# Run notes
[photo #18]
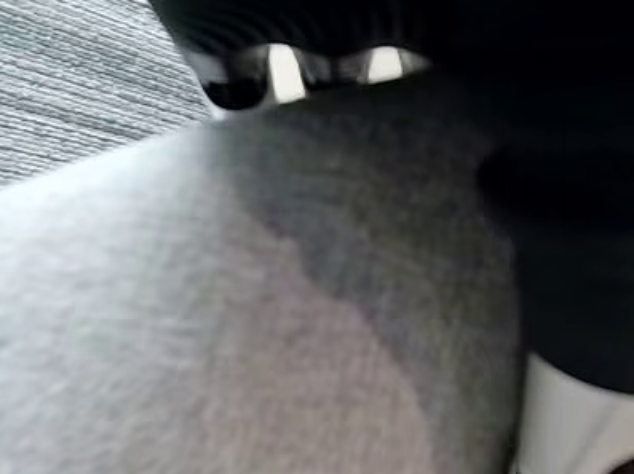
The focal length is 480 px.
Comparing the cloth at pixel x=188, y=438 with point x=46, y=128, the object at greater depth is point x=46, y=128.
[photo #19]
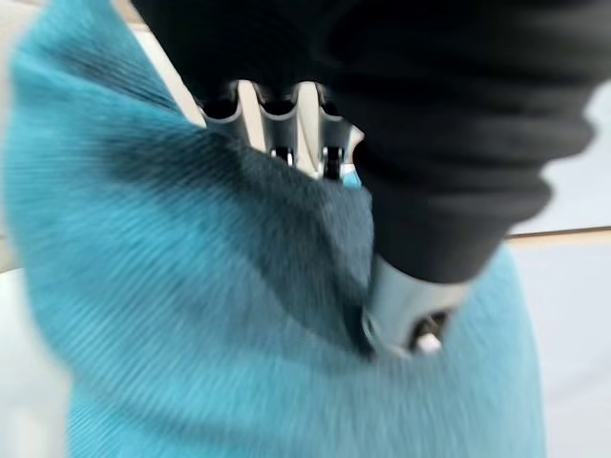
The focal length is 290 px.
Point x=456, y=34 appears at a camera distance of 0.040 m.
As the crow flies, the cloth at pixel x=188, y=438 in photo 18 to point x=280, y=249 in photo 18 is 0.034 m.
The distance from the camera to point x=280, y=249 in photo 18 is 0.086 m.
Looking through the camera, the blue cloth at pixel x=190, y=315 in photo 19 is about 0.099 m away.
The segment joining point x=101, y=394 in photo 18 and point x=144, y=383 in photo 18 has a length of 0.006 m.
